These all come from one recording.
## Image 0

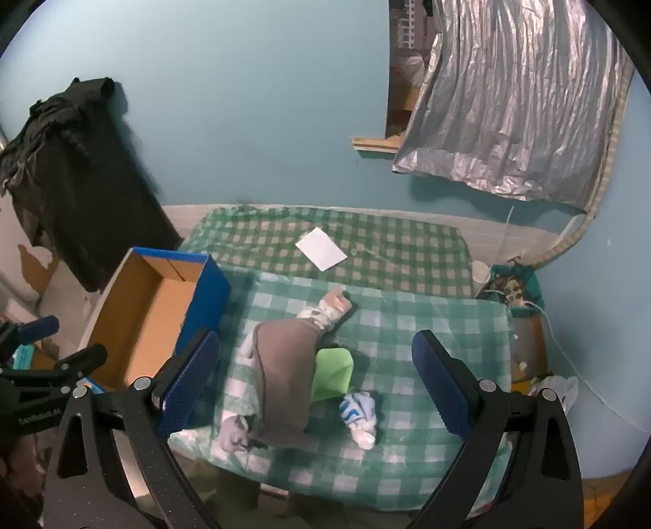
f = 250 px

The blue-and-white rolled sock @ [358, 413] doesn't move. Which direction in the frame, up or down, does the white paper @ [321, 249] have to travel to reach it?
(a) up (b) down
b
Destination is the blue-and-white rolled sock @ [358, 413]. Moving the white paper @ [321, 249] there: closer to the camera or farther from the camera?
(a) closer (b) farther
a
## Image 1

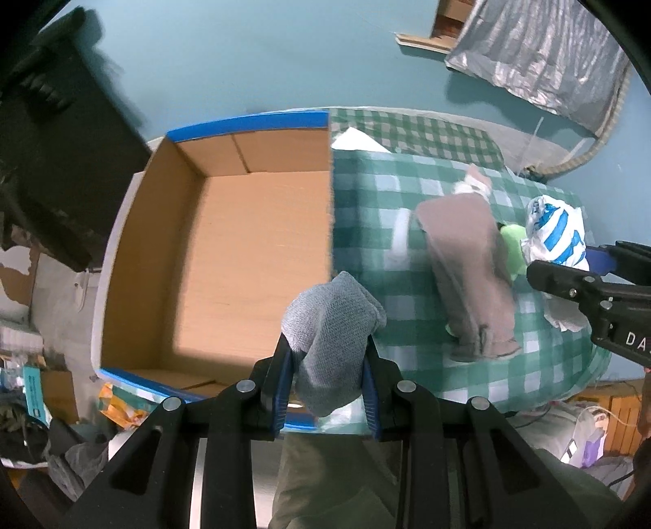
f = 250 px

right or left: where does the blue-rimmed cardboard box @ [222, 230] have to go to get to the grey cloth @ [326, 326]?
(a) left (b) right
b
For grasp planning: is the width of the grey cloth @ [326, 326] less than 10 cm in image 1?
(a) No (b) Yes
b
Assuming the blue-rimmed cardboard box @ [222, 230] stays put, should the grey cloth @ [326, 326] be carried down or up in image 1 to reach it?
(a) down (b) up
b
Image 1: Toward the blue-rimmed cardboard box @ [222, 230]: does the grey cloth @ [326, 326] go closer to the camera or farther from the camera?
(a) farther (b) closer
a
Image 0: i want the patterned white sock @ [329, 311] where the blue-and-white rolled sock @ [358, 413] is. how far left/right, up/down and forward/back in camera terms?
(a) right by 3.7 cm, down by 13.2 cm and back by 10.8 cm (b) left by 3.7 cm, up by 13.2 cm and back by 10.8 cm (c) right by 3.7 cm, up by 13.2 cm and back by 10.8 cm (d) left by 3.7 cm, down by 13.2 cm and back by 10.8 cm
a
